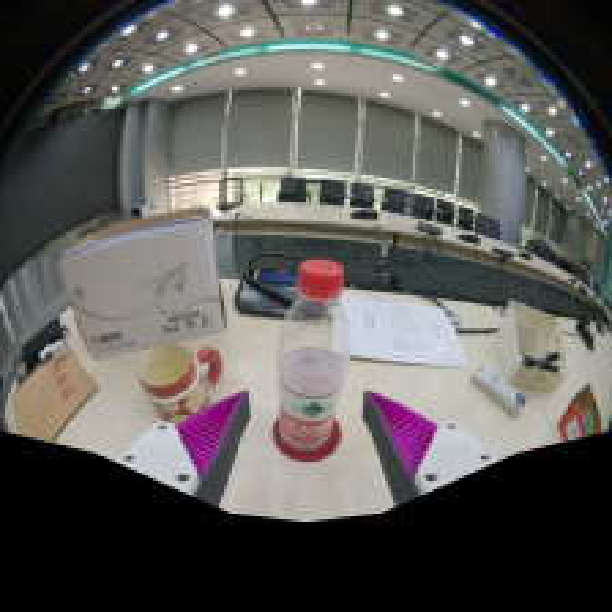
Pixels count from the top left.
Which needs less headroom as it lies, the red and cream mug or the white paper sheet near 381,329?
the white paper sheet
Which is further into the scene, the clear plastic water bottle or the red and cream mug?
the red and cream mug
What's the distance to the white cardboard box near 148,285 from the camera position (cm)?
33.2 cm
